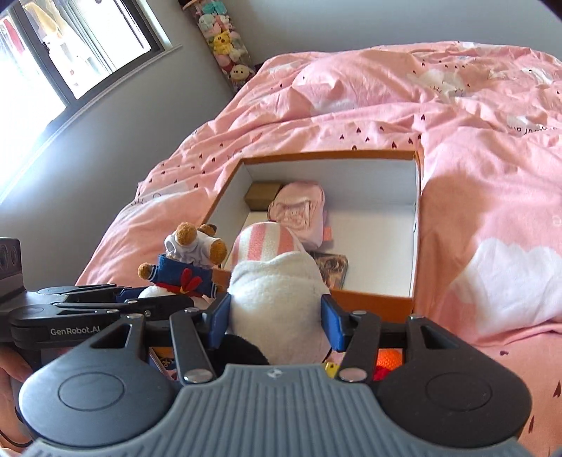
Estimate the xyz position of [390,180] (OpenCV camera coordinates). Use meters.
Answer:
(0.174, -0.086, 0.371)

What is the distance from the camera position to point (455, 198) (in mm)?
300

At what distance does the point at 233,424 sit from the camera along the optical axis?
0.04m

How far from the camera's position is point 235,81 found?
188.6 centimetres

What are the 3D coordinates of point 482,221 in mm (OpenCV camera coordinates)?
(243, -17, 239)

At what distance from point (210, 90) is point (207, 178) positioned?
160.5cm

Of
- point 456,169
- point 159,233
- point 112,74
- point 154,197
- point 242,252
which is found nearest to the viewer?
point 242,252

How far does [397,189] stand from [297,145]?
0.858 feet

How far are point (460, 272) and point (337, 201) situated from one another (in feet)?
0.85

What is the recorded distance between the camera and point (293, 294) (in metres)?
0.13

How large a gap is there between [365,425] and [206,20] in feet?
7.50

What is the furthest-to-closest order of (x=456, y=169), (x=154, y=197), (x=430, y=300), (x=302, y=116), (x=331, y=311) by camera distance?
(x=302, y=116)
(x=154, y=197)
(x=456, y=169)
(x=430, y=300)
(x=331, y=311)

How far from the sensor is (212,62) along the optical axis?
1.78 m

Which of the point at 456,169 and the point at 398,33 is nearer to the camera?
the point at 456,169

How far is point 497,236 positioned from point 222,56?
220.0 centimetres

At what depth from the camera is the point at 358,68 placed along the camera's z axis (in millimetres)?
567

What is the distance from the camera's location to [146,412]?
0.129 ft

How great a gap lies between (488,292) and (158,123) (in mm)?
1819

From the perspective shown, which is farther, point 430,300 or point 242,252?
point 430,300

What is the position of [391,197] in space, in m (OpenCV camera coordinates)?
(0.187, -0.064, 0.398)

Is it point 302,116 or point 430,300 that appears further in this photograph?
point 302,116

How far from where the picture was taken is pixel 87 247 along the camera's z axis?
3.916 feet

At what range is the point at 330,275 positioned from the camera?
359 mm
